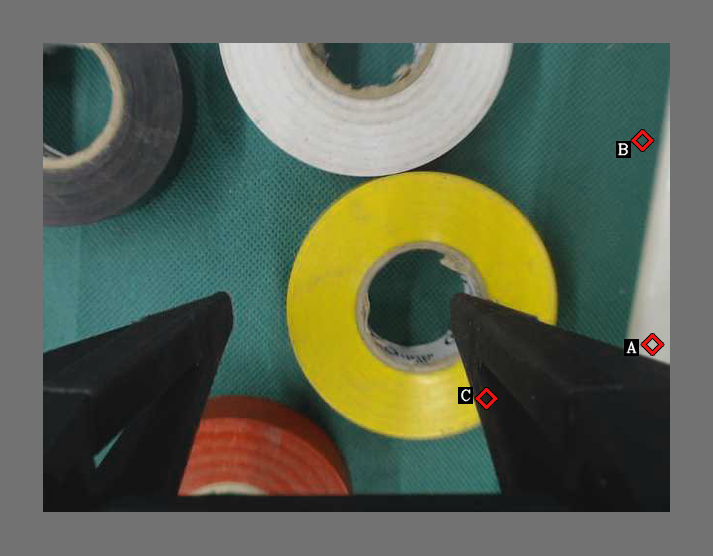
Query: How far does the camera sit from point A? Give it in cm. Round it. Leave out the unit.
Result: 14
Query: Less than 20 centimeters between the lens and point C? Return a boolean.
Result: True
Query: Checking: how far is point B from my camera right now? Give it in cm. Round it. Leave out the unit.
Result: 18
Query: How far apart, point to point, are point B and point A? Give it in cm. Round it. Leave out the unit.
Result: 7
